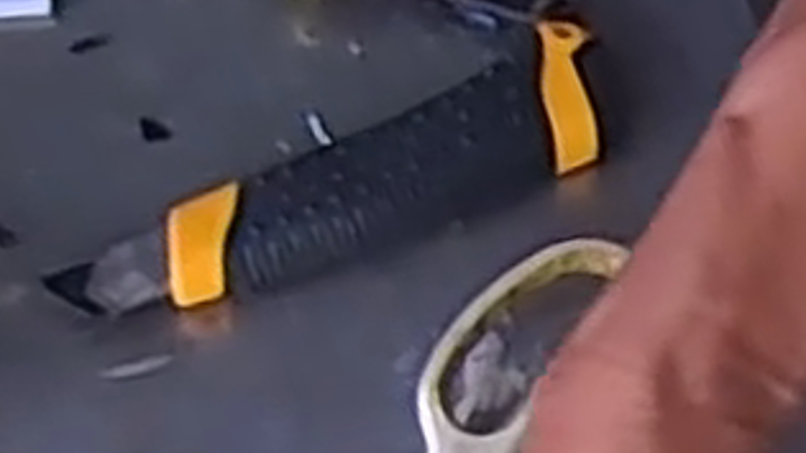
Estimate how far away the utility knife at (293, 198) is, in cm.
51.9
